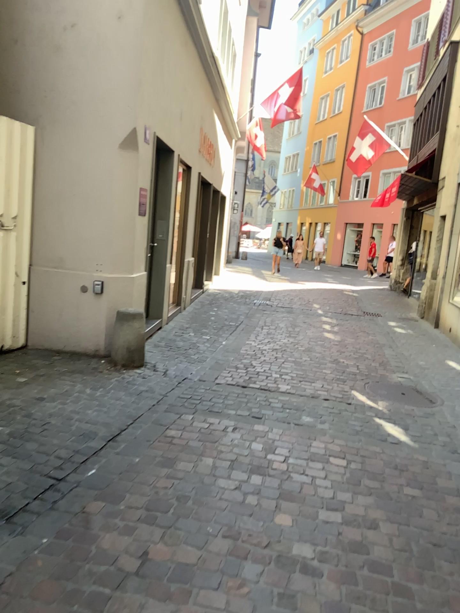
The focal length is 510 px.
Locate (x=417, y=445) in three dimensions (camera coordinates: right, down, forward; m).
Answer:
(1.35, 1.02, 3.71)

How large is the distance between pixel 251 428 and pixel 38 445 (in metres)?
1.45

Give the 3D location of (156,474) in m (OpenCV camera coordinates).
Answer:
(-0.42, 0.95, 2.86)

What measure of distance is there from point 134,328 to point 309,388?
1.75 meters

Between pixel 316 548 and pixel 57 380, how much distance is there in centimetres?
270

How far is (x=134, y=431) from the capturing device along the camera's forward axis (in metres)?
3.44

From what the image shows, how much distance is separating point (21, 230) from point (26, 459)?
275 cm

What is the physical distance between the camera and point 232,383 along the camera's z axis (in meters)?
4.76

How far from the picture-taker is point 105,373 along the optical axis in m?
4.63

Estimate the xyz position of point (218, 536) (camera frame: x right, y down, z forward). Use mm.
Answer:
(-59, 1060, 2332)

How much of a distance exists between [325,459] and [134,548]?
58.9 inches

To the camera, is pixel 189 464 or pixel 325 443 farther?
pixel 325 443

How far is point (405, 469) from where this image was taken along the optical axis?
3.27 m

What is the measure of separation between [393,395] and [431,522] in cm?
224

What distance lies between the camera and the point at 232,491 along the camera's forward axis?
275 centimetres

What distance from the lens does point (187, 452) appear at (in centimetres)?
318

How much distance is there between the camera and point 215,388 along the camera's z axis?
4.58 metres

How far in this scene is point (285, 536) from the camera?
7.82ft

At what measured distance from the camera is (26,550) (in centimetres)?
213
